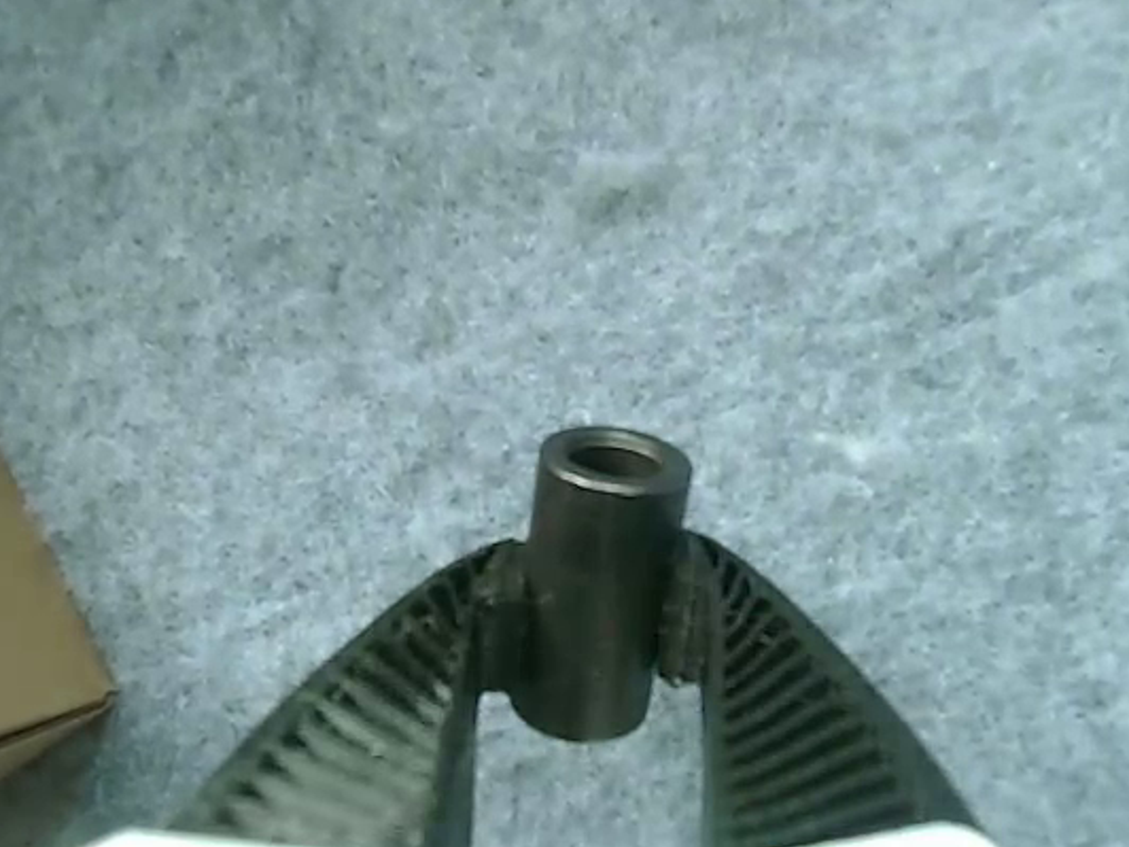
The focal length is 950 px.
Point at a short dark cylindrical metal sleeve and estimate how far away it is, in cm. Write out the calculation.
Location: (612, 489)
Opposite edges: (562, 737), (625, 430)
Span in pixels = sqrt((625 - 562)**2 + (737 - 430)**2) = 313 px
Physical span ~ 3.9 cm
Depth = focal length * physical span / span in pixels = 950 * 3.9 / 313 = 11.8 cm
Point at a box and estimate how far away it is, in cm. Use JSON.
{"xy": [26, 669], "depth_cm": 15.7}
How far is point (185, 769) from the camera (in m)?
0.169
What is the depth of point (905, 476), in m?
0.145
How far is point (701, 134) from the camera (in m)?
0.155
